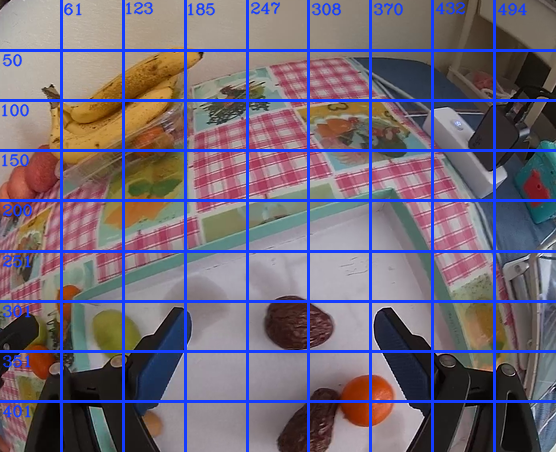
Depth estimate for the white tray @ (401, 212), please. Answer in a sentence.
The distance from the camera to the white tray @ (401, 212) is 17.0 cm.
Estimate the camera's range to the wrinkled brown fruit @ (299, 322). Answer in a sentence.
From the look of it, the wrinkled brown fruit @ (299, 322) is 13.9 cm from the camera.
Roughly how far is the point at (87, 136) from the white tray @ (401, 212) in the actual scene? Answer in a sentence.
Measured point to point, the point at (87, 136) and the white tray @ (401, 212) are 32.1 cm apart.
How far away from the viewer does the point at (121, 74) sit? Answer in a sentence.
The camera sees the point at (121, 74) at a depth of 19.9 cm.
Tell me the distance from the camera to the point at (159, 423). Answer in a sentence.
The camera sees the point at (159, 423) at a depth of 12.7 cm.
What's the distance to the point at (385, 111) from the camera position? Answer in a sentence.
The point at (385, 111) has a depth from the camera of 26.5 cm.
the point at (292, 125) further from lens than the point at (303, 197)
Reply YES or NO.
YES.
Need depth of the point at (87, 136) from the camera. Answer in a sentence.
The depth of the point at (87, 136) is 19.8 cm.
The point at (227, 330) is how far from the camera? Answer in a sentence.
Seen from the camera, the point at (227, 330) lies at a depth of 16.6 cm.
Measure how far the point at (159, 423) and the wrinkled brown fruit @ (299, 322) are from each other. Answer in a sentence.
From the point at (159, 423) to the wrinkled brown fruit @ (299, 322) it is 14.2 cm.
